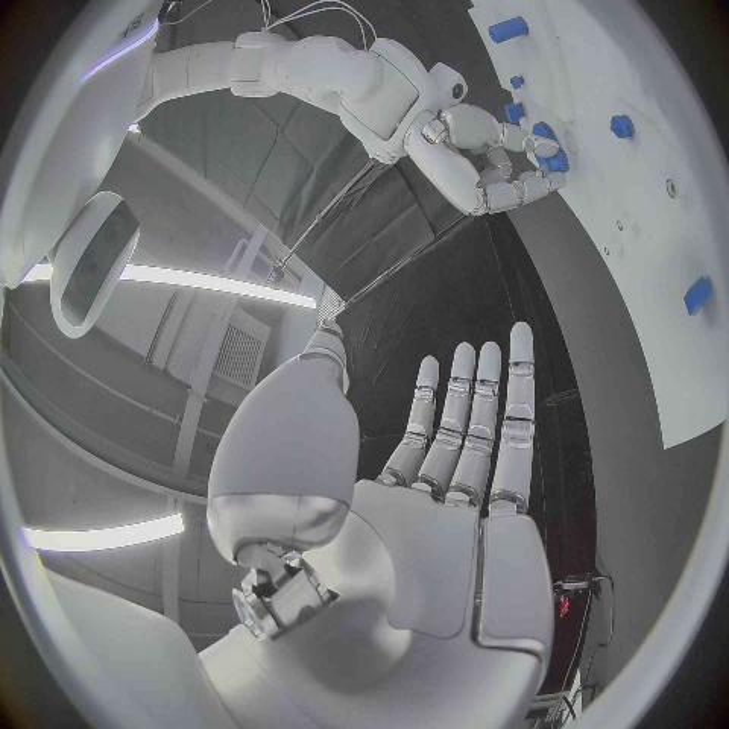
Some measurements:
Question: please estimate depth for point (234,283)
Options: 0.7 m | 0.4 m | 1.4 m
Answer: 1.4 m

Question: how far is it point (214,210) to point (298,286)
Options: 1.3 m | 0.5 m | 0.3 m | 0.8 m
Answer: 1.3 m

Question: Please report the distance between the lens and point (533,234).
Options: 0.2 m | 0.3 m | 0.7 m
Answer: 0.3 m

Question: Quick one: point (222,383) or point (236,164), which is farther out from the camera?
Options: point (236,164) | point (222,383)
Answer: point (222,383)

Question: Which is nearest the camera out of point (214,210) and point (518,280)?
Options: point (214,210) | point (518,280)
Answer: point (518,280)

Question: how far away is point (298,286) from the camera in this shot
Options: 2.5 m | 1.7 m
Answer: 2.5 m

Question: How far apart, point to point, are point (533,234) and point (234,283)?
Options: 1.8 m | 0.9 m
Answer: 1.8 m

